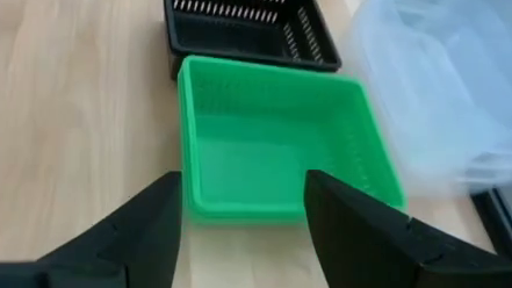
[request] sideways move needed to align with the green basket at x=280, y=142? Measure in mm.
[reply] right: 54 mm
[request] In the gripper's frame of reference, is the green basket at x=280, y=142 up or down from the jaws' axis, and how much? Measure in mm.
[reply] down: 79 mm
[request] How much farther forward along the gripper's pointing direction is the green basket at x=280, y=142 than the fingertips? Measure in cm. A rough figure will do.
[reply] about 21 cm
